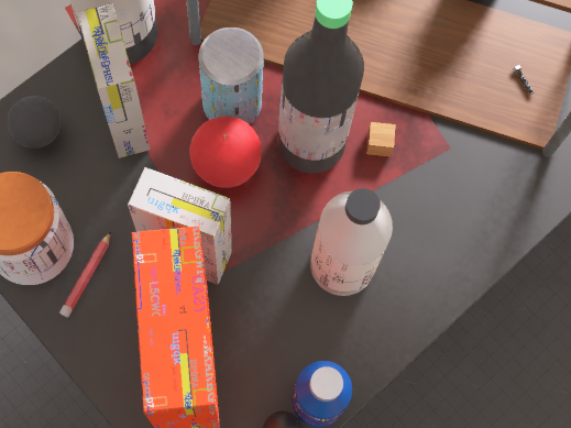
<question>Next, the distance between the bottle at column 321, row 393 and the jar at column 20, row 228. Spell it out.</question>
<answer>three hundred twenty-five millimetres</answer>
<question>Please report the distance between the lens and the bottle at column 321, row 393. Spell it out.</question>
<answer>nine hundred thirty-one millimetres</answer>
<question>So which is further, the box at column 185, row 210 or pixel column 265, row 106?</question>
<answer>pixel column 265, row 106</answer>
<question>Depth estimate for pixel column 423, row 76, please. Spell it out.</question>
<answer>one thousand one hundred fifty-two millimetres</answer>
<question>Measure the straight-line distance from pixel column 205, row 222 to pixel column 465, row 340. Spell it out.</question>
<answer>nine hundred seventy-four millimetres</answer>
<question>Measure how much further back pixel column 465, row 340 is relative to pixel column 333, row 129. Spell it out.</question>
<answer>seven hundred seventy-three millimetres</answer>
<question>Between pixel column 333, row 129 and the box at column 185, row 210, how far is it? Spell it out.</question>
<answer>one hundred eighty-five millimetres</answer>
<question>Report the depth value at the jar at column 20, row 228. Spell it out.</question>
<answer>nine hundred sixty-two millimetres</answer>
